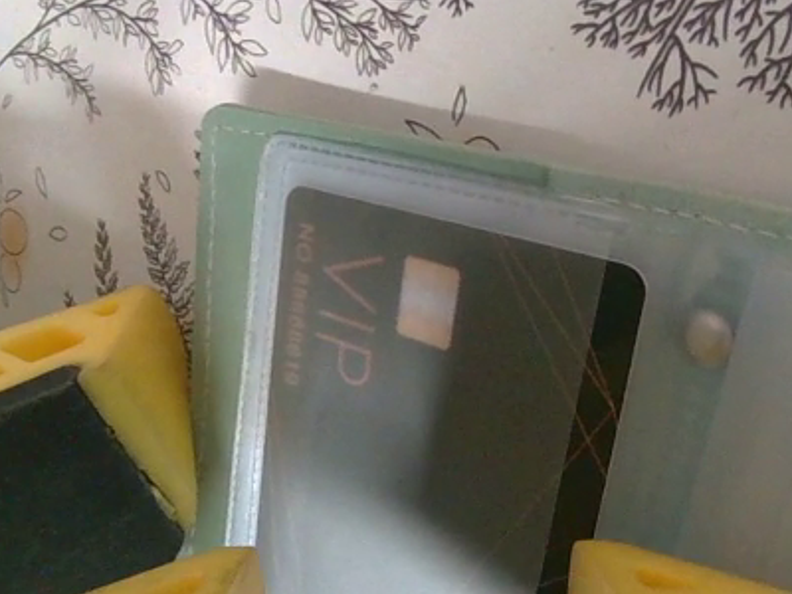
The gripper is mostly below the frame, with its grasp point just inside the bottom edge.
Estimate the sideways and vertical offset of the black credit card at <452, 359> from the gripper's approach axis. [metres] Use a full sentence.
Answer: The gripper should go 0.005 metres to the right and 0.020 metres up.
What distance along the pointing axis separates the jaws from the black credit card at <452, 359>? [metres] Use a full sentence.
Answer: Ignoring sideways offset, the black credit card at <452, 359> is ahead of the fingertips along the tool axis by 0.018 metres.
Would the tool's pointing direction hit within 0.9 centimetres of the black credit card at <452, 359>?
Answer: no
